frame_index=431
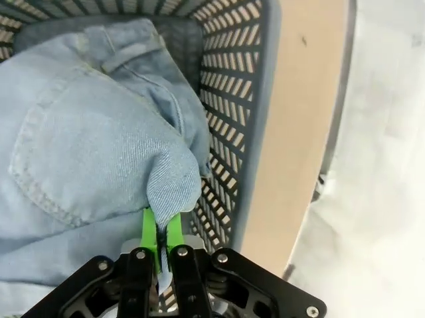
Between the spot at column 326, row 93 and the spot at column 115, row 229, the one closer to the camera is the spot at column 115, row 229.
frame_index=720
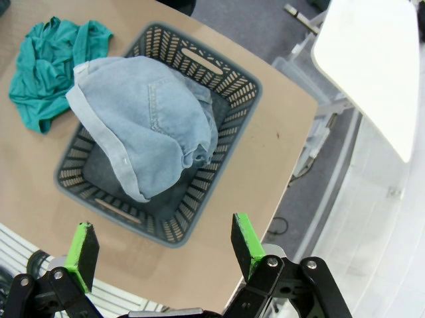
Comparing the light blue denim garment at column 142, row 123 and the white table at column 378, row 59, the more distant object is the white table.
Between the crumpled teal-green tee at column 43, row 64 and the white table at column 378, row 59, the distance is 0.98 metres.
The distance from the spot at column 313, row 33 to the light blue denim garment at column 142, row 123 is 1.84 metres.
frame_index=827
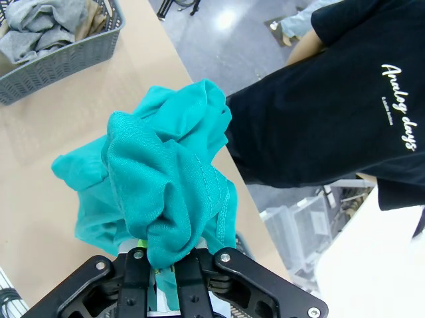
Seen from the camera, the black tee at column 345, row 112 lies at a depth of 0.39 metres.
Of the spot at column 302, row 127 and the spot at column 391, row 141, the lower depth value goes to the spot at column 391, row 141.
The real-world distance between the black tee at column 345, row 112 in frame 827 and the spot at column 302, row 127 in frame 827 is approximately 0.10 metres.
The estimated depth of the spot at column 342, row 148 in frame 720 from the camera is 1.69 metres.
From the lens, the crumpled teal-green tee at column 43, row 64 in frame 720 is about 0.34 metres away.
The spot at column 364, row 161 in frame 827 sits 0.39 metres from the camera.
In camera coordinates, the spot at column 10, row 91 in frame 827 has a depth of 0.32 metres.
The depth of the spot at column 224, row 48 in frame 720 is 0.49 metres.
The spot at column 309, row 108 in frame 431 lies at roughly 0.30 metres from the camera.
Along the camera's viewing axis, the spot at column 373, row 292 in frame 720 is 0.97 metres out.
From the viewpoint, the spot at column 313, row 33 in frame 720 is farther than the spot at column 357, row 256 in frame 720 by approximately 0.39 metres.
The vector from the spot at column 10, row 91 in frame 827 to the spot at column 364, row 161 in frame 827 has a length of 0.68 metres.
